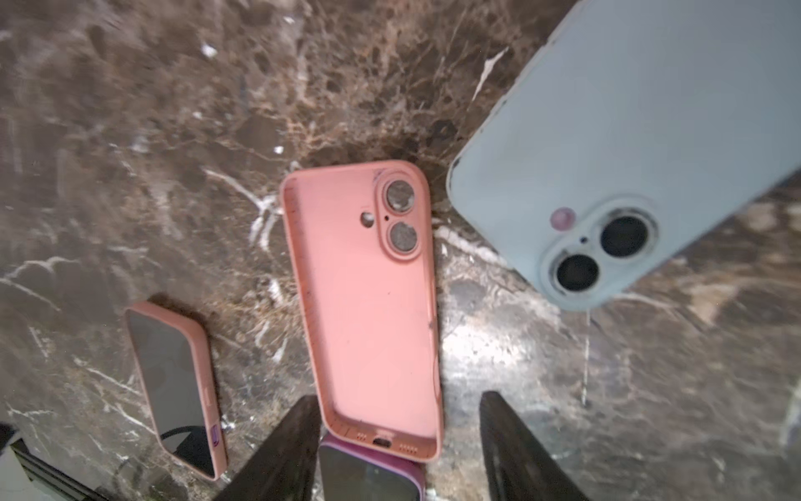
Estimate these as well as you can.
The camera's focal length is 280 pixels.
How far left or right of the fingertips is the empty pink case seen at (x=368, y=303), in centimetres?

1.5 cm left.

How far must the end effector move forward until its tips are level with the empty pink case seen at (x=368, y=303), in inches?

The empty pink case seen at (x=368, y=303): 2.3 in.

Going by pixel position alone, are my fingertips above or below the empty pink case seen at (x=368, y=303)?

In the frame, the fingertips are below the empty pink case seen at (x=368, y=303).

